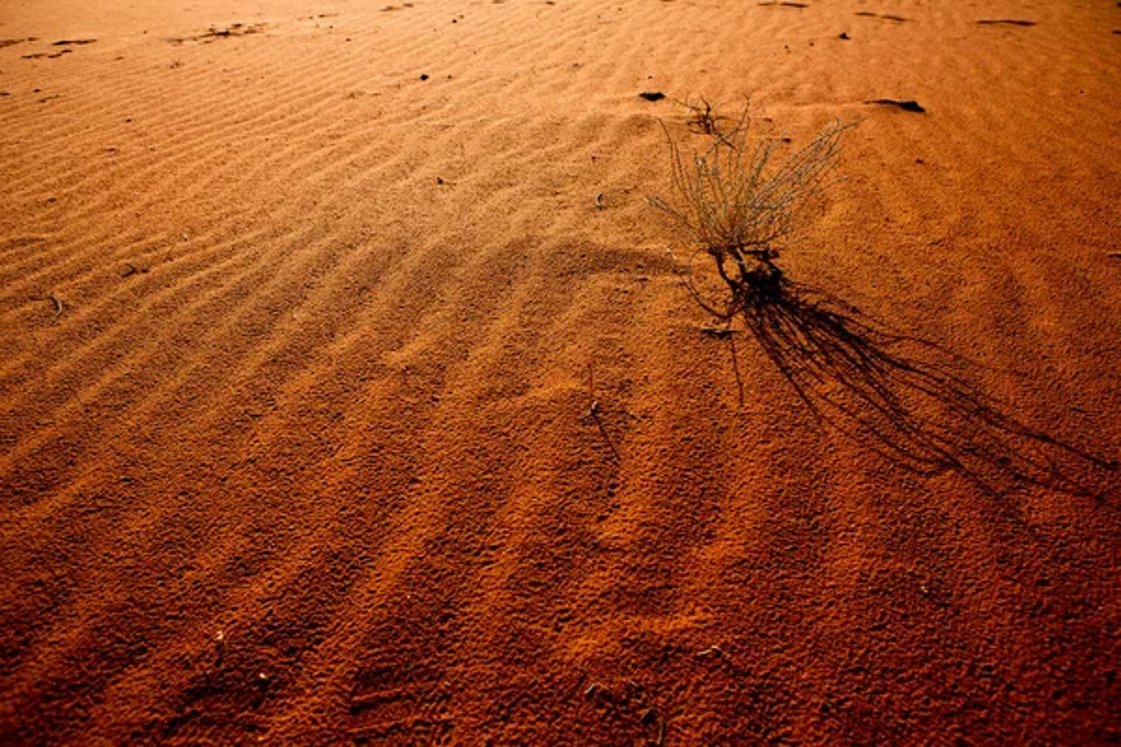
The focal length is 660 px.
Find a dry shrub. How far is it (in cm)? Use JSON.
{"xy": [746, 202], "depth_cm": 101.7}
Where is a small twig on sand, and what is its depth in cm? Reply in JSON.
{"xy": [596, 411], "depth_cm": 80.5}
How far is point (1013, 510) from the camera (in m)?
0.698
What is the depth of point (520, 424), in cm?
79.2
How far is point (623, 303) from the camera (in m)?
0.960
